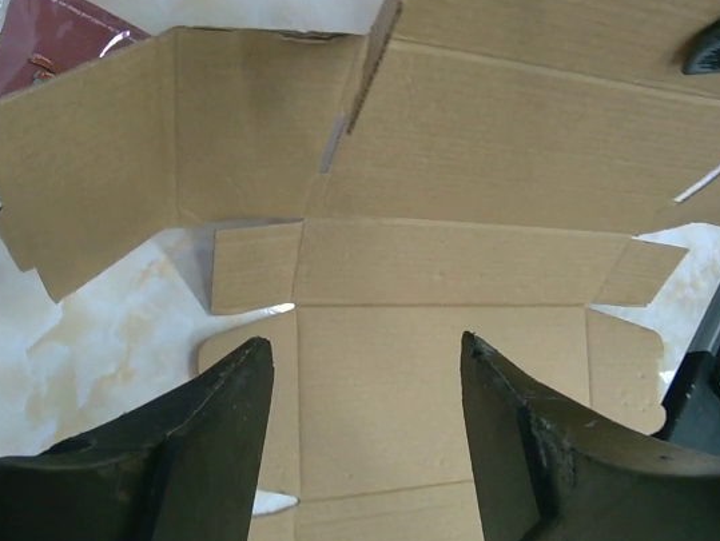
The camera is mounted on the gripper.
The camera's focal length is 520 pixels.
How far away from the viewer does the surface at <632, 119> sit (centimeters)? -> That's 18.5 centimeters.
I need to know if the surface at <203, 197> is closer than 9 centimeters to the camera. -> no
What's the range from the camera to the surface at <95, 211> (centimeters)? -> That's 15.0 centimeters.
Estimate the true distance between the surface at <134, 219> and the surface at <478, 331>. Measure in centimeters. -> 18.2 centimeters
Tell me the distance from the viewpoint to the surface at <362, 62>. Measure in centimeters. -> About 14.9 centimeters from the camera.
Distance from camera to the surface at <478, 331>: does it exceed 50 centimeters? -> no
